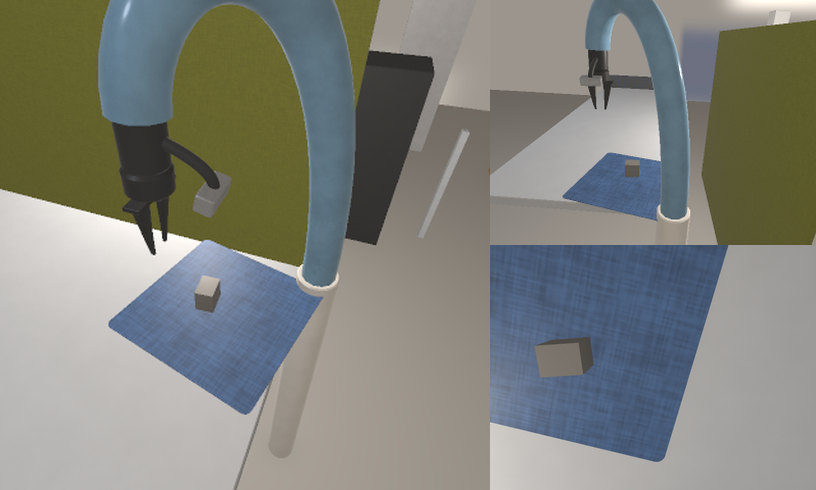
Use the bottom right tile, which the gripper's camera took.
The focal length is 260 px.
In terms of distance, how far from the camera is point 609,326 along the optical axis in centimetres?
31.6

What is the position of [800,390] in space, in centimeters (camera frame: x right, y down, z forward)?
(19.0, 3.0, 33.0)

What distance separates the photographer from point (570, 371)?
0.283 metres

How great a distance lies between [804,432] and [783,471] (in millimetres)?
63

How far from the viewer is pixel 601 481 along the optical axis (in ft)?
1.221

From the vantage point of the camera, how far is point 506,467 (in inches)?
14.60

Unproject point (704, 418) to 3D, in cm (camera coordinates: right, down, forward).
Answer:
(7.0, 6.8, 34.3)

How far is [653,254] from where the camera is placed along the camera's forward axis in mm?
294

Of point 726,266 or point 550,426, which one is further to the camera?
point 550,426

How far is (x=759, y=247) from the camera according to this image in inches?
11.44

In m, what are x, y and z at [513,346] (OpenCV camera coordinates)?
(-0.178, -0.027, 0.325)

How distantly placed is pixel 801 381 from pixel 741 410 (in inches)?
3.28

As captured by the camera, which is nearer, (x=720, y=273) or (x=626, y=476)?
(x=720, y=273)

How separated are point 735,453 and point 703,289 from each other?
8.84 inches

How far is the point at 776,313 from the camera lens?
30.7cm

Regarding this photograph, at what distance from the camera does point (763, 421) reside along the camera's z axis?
0.342 metres

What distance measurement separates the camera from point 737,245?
0.953 ft

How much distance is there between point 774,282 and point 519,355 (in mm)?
325

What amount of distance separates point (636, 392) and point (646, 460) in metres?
0.103

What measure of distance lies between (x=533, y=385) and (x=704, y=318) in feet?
0.779

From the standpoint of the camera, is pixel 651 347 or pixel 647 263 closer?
pixel 647 263
